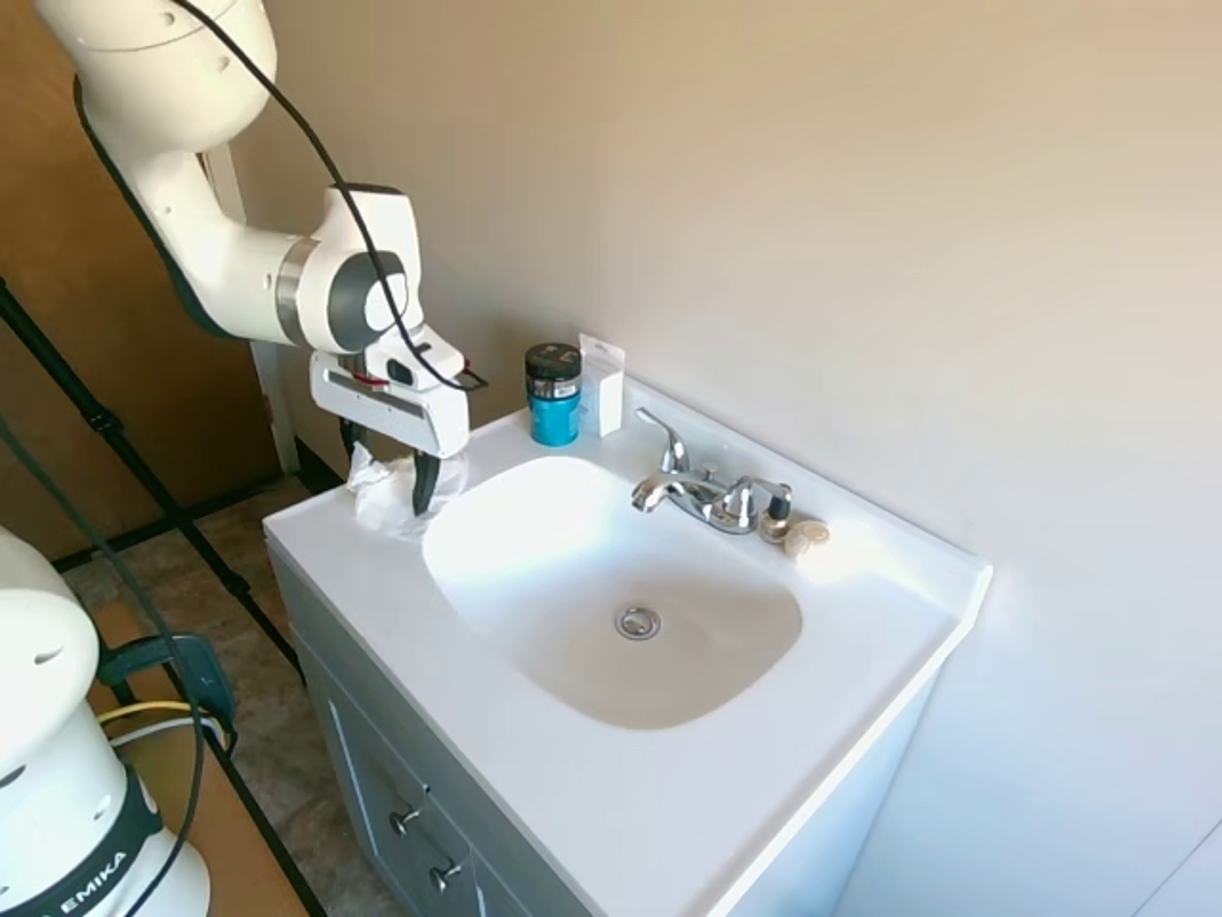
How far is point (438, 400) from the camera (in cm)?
72.6
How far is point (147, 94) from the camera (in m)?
0.415
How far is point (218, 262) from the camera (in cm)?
60.8
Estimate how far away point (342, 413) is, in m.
0.816
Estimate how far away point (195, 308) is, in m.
0.623
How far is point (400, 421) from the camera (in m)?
0.768
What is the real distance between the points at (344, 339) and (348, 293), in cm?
3.9
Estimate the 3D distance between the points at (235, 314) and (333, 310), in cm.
9.0
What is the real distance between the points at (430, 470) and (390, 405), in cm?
8.5
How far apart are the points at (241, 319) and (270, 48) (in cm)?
24.1
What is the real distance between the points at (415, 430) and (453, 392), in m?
0.060
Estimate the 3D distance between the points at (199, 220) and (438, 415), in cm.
25.5
